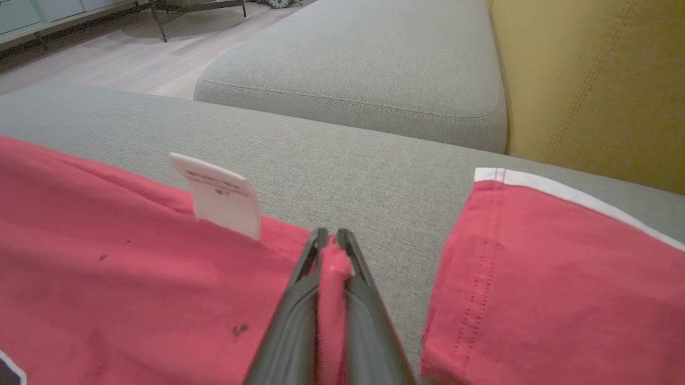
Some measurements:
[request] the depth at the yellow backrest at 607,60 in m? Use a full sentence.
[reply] The range from the camera to the yellow backrest at 607,60 is 0.317 m.
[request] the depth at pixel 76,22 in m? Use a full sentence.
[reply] The range from the camera to pixel 76,22 is 1.871 m.
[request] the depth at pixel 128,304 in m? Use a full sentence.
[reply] The range from the camera to pixel 128,304 is 0.143 m.
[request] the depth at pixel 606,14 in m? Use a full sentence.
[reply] The range from the camera to pixel 606,14 is 0.301 m.
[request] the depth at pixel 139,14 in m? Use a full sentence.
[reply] The range from the camera to pixel 139,14 is 2.432 m.
